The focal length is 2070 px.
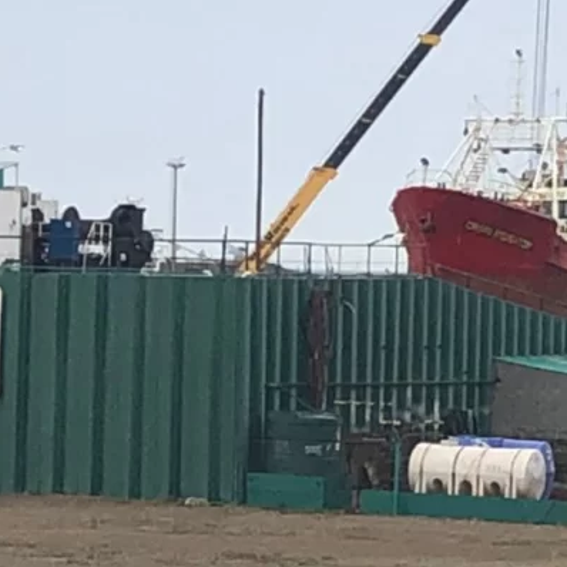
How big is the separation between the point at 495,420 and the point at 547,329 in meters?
3.36

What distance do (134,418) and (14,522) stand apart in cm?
381

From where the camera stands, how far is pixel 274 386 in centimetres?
3393

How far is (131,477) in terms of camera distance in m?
33.2

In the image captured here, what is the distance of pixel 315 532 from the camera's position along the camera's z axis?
96.5 feet

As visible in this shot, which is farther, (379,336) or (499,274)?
(499,274)

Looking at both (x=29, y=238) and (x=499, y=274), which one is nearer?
(x=29, y=238)

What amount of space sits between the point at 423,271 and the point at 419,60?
62.8 feet

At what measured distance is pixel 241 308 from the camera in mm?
33183

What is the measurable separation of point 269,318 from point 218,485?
289 cm

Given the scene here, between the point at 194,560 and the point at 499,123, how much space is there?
112 ft

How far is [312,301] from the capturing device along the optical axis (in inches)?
1365

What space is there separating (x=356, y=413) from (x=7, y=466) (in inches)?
246

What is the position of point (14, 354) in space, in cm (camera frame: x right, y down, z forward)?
(-434, 114, 3338)

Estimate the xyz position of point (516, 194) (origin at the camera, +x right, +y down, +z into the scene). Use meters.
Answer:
(6.24, -2.39, 55.93)

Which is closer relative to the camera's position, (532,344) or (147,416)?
(147,416)

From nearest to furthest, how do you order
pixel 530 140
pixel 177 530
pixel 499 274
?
pixel 177 530
pixel 499 274
pixel 530 140

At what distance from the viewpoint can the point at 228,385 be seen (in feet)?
109

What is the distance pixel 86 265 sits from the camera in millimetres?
37559

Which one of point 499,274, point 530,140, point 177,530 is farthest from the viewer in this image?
point 530,140

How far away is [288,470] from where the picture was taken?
33.3m

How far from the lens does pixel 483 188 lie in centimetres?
5766

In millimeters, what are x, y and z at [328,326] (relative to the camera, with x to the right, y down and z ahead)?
(754, 731, 34919)
